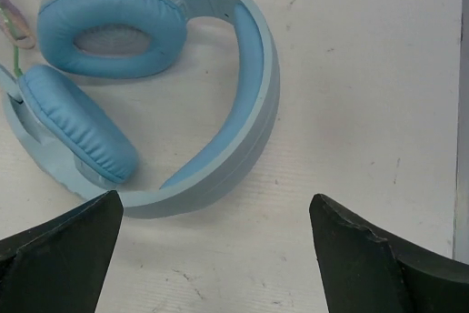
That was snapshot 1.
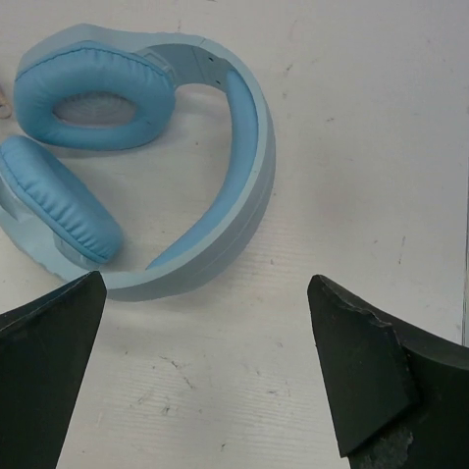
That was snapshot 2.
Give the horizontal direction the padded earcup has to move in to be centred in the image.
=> Right
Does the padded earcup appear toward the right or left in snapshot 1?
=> Left
